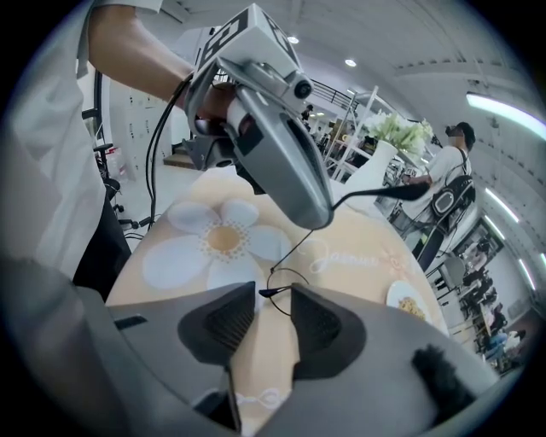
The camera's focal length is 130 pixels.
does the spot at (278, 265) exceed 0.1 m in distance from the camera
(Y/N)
Y
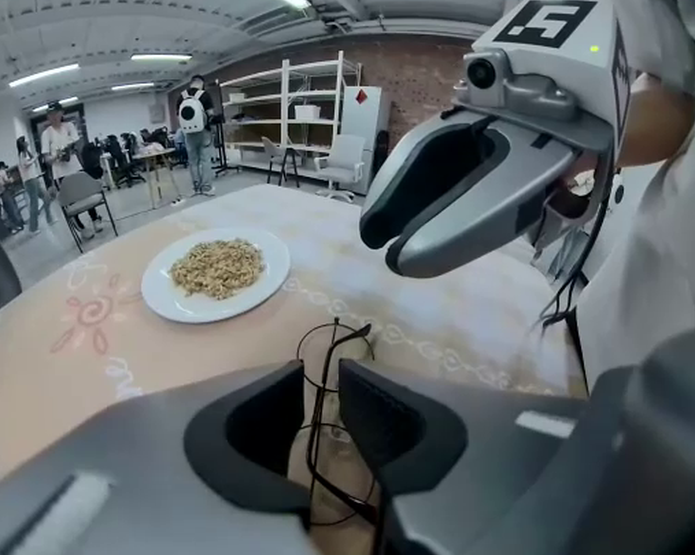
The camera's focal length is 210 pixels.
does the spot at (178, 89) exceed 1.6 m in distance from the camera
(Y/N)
Y
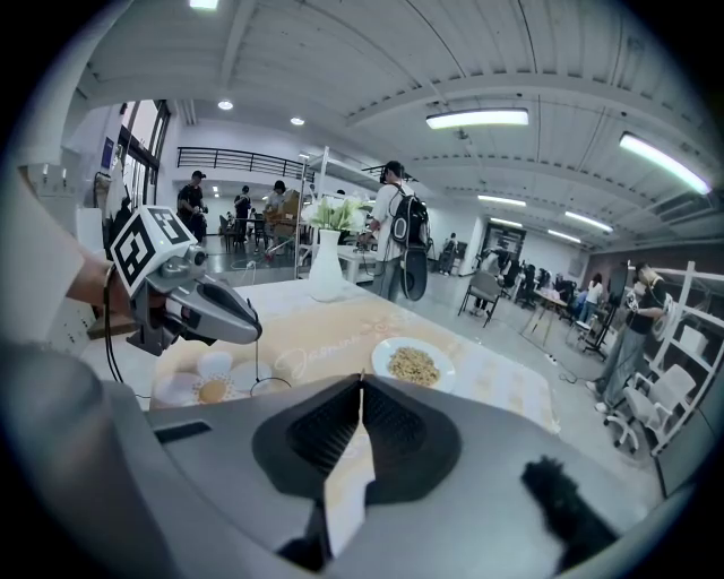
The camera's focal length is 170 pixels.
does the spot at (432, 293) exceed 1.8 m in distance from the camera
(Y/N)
Y
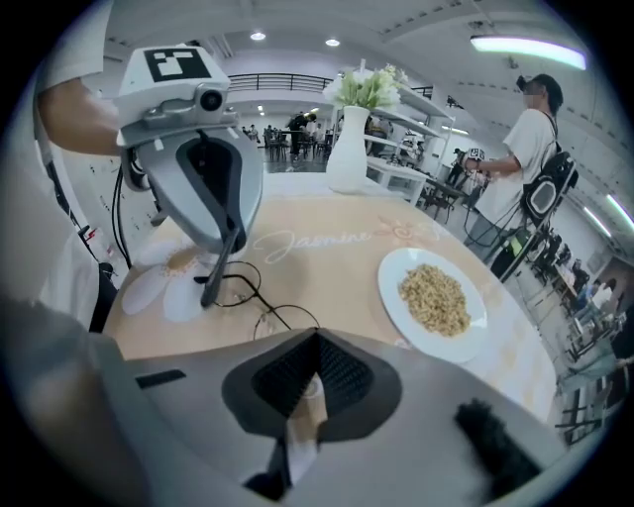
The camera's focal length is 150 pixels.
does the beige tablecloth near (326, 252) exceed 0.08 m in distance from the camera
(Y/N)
Y
